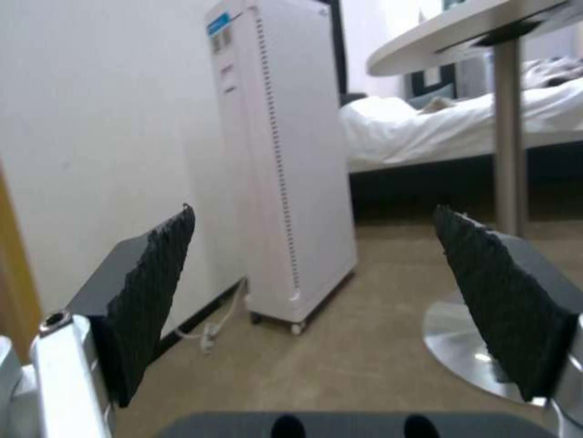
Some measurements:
Question: Can you tell how far point x=271, y=48 is from the camera?
A. 0.7 metres
B. 1.1 metres
C. 1.8 metres
Answer: B. 1.1 metres

Question: Less than 0.8 metres from the camera: is that where point x=226, y=201 is?
A. No
B. Yes
Answer: A. No

Question: What's the camera depth reading for point x=461, y=148?
A. 3.2 metres
B. 1.0 metres
C. 1.8 metres
Answer: C. 1.8 metres

Question: What's the distance to point x=209, y=196 from the camera position?
A. 0.6 metres
B. 1.6 metres
C. 1.0 metres
D. 0.3 metres
Answer: B. 1.6 metres

Question: I want the one farther from the camera, point x=201, y=309 or point x=170, y=378.
A. point x=170, y=378
B. point x=201, y=309
Answer: B. point x=201, y=309

Question: What's the range from the camera to point x=285, y=269?
A. 0.6 metres
B. 0.1 metres
C. 0.3 metres
D. 1.2 metres
Answer: D. 1.2 metres

